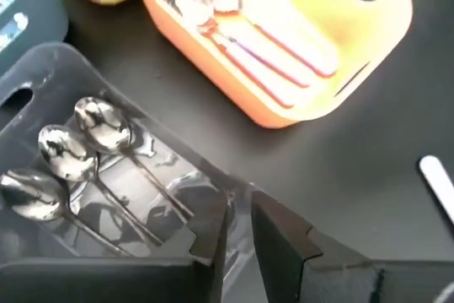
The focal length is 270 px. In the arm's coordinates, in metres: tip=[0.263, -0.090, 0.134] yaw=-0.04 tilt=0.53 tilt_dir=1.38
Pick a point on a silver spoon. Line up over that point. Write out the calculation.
Silver spoon: at (70, 157)
Where the gripper would land: (210, 203)
Gap right in the picture ≈ -0.119 m
Gap up in the picture ≈ 0.037 m
Picture right, in the arm's axes = (cos(yaw), sin(yaw)) = (cos(-0.04), sin(-0.04)) = (0.999, -0.040)
Picture up, in the arm's axes = (-sin(yaw), cos(yaw)) = (0.040, 0.999)
Move = gap right × picture right + gap up × picture up = -0.119 × (0.999, -0.040) + 0.037 × (0.040, 0.999) = (-0.117, 0.042) m
New position = tip + move = (0.263, -0.090) + (-0.117, 0.042) = (0.146, -0.048) m
Distance to move = √((-0.117)² + 0.042²) = 0.124 m
Already lined up (within 0.02 m)? 0.124 ≥ 0.02, so no
